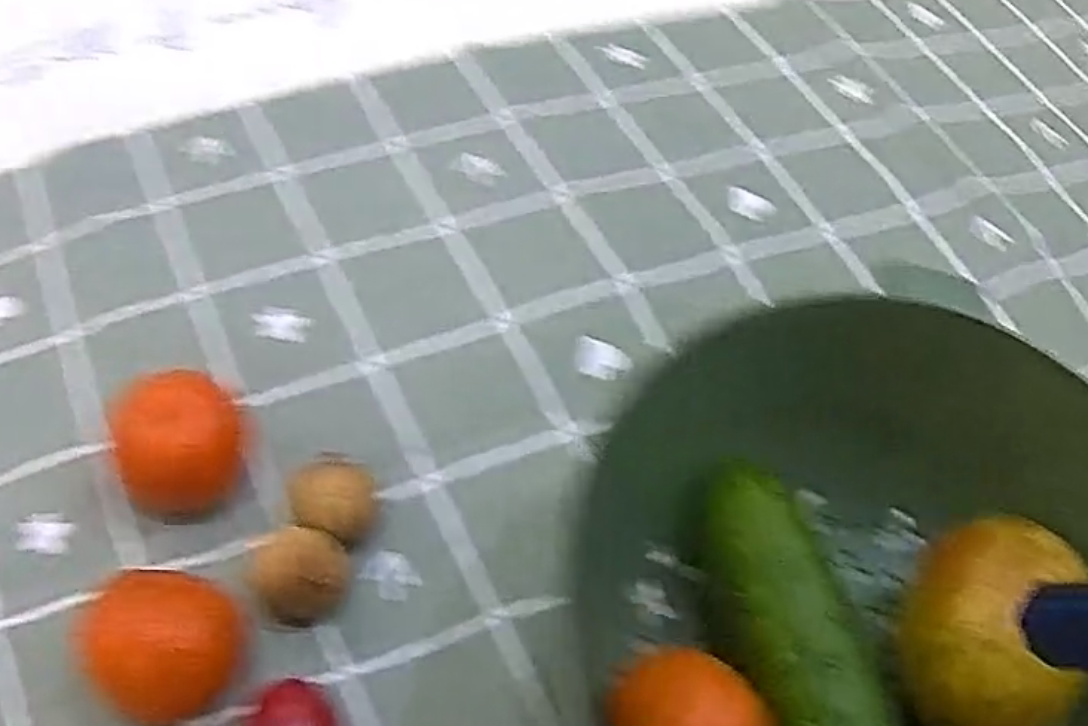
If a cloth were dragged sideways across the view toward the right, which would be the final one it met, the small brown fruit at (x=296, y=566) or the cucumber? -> The cucumber.
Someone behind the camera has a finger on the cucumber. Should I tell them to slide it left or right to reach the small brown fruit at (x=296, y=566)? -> Left.
